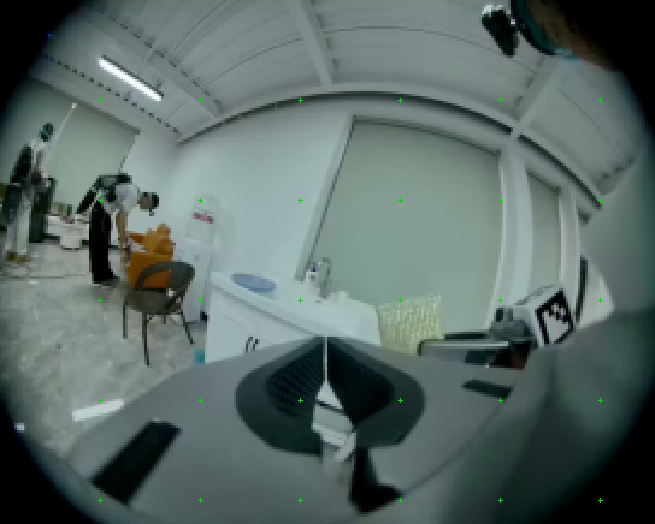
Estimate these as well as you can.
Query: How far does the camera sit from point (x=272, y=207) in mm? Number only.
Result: 1244
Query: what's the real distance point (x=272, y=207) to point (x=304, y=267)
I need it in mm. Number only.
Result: 587
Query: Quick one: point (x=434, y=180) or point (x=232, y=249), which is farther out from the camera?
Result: point (x=232, y=249)
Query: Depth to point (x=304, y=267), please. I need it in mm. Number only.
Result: 1249
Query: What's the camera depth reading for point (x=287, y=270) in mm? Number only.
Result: 1148
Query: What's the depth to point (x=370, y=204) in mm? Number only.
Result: 1190
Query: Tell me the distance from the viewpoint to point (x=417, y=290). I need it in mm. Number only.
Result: 1040
